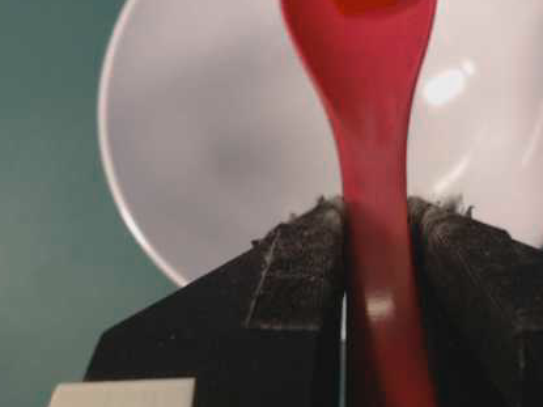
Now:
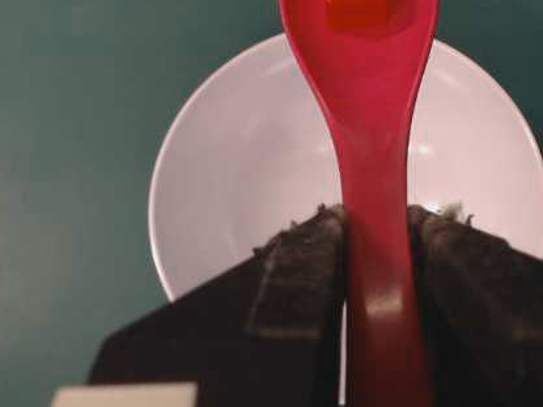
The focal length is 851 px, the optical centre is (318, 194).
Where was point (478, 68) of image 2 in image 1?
out of view
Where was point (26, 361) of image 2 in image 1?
[8, 338]
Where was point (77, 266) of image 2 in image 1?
[52, 220]
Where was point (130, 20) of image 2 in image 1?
out of view
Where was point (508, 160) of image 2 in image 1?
[541, 2]
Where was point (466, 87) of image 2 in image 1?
out of view
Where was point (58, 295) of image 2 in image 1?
[34, 256]
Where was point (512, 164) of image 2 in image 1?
out of view
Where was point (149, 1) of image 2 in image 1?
out of view
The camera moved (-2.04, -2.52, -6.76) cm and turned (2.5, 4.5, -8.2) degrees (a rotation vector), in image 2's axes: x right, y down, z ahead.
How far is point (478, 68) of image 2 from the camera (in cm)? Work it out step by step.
Same point in image 1: out of view, so can't triangulate
Depth by eye ≈ 33.5 cm
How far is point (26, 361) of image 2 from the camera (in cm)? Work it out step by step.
Same point in image 1: (8, 338)
Lens distortion: small
Corrected for the turn = (8, 338) rotated by (-2.5, -4.5, 8.2) degrees = (-94, 329)
Disparity in x = -94 - 26 = -120 px
Pixels from centre = -94 - 318 = -412 px
Depth = (focal length * move right - pixels from centre * move ahead) / disparity = (851 * (-2.04) - (-412) * (-6.76)) / (-120) = (-1736.04 - 2785.12) / (-120) = -4521.16 / (-120) = 37.7 cm
